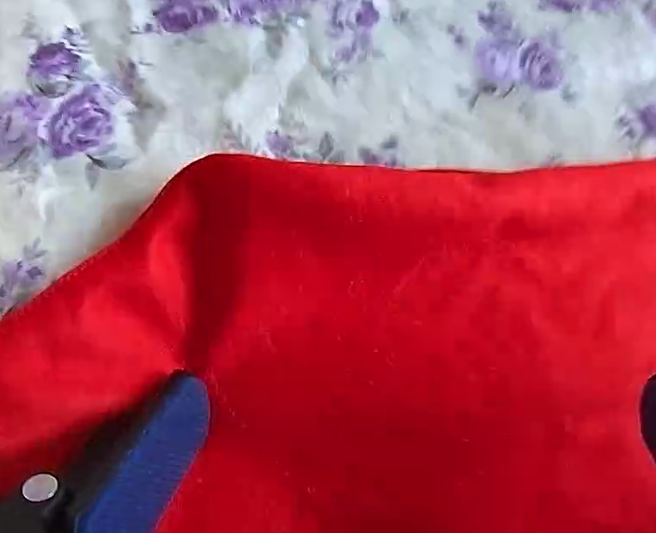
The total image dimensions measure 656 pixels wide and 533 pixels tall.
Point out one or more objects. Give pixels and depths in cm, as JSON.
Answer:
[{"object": "pants", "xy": [428, 354], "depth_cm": 12.1}]

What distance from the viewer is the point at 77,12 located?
0.466 ft

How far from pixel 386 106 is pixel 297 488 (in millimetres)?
110

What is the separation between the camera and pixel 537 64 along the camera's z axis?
17.7 cm

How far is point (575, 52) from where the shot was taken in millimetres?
184

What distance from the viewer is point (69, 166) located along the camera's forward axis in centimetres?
12.3

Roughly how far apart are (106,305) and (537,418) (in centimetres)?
10.2

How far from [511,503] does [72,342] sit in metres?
0.102

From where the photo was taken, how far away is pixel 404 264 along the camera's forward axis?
123mm

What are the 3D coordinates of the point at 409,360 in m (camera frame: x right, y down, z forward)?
(0.018, 0.022, 0.119)

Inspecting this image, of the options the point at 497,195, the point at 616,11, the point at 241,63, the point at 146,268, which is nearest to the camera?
the point at 146,268

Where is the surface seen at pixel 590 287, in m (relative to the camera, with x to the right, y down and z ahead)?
(0.072, 0.007, 0.135)

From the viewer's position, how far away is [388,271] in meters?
0.123

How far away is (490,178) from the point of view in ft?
0.422

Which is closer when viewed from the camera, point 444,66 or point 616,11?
point 444,66

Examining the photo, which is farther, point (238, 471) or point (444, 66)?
point (444, 66)

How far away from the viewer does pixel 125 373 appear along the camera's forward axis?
0.324 ft

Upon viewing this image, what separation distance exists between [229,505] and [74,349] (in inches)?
1.74
